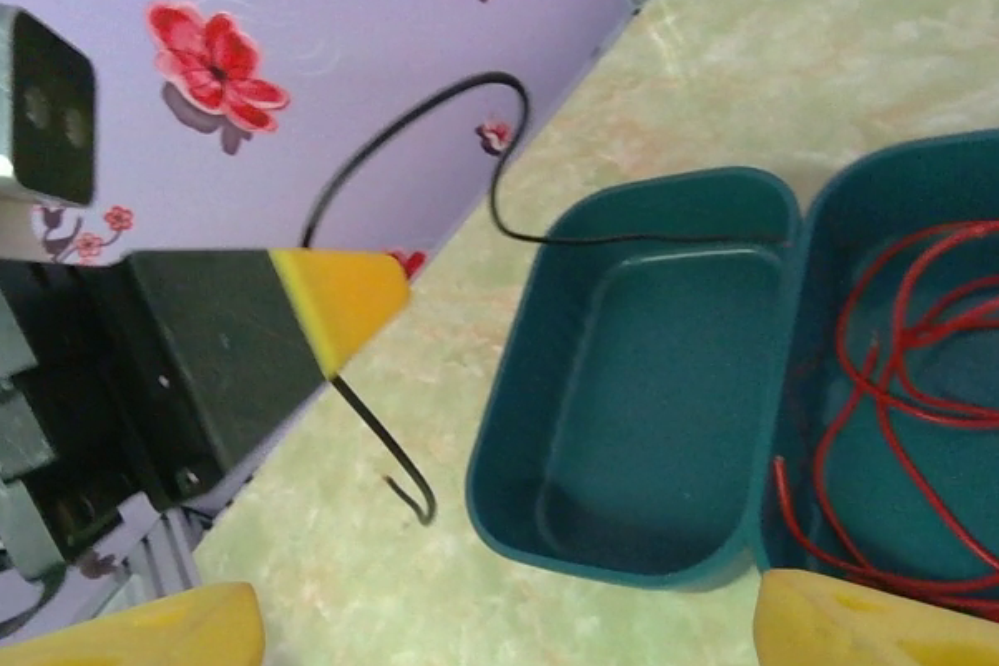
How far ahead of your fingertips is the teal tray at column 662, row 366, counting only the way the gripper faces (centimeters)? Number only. 30.1
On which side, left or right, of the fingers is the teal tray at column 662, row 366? right
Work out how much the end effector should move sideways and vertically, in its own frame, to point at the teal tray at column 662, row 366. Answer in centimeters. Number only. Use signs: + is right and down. (10.4, 10.6)
